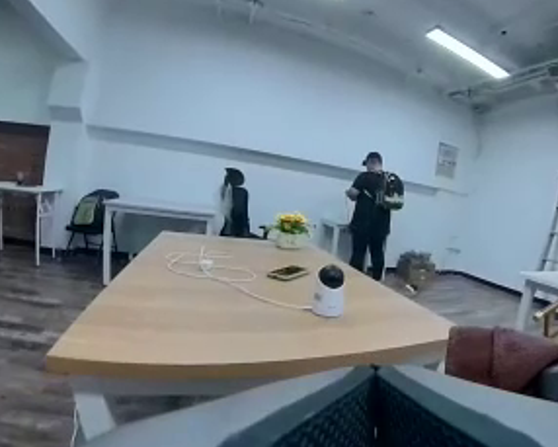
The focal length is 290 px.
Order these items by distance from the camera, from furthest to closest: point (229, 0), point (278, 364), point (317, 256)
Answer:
point (229, 0), point (317, 256), point (278, 364)

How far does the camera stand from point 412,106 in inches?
152.41

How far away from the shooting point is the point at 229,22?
327.0 cm

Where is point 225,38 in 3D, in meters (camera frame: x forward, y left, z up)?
(3.290, 0.733, 2.157)

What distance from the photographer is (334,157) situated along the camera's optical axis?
148.03 inches

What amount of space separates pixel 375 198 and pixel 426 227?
1.69 m

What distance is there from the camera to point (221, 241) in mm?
1446

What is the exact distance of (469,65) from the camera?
10.735ft

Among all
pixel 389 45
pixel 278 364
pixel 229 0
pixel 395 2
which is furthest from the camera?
pixel 389 45

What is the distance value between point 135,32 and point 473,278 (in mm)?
5713

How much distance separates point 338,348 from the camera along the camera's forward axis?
1.661 ft

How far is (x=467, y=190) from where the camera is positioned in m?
4.25

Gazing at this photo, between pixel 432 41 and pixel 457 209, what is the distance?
2.68 m

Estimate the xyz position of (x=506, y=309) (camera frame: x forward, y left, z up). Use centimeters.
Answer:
(265.6, -255.7, -103.6)

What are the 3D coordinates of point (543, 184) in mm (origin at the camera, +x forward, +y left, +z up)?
(2909, -3488, 562)

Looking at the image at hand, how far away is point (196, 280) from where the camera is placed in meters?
0.83

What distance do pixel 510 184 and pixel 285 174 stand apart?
10.827ft

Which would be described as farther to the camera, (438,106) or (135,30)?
(438,106)

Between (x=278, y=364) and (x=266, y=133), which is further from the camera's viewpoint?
(x=266, y=133)

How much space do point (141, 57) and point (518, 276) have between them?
549.5 cm

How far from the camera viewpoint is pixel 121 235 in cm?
346.3

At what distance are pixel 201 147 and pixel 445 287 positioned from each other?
11.726 feet

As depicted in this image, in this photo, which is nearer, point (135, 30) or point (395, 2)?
point (395, 2)
